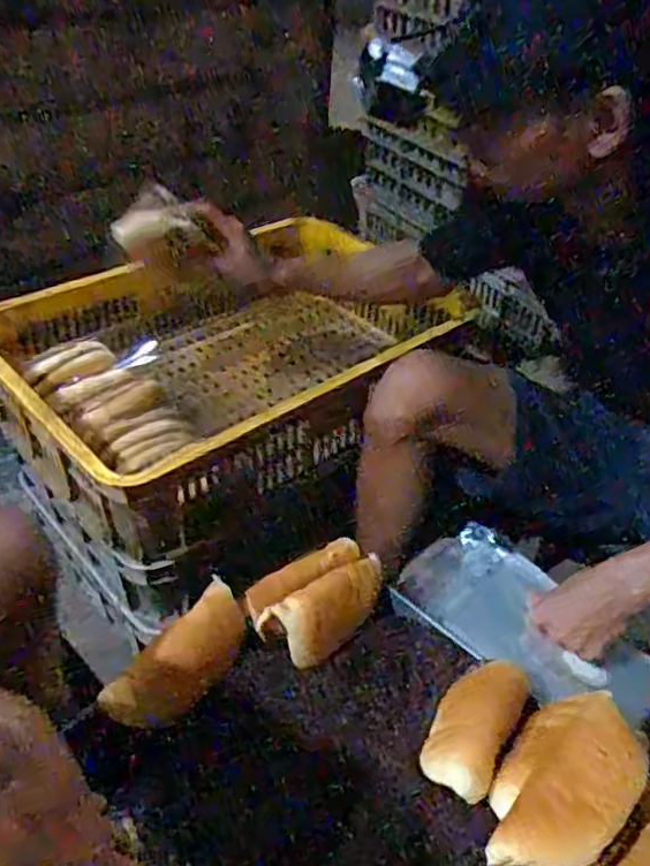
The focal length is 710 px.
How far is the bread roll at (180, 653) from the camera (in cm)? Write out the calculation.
Opposite edges: (118, 722), (240, 602)
Actual size: about 16.5 cm
Size in the image = sqrt((240 - 118)^2 + (722 - 602)^2) = 171 px
Depth = focal length * actual size / size in the image = 710 * 16.5 / 171 = 68.5 cm
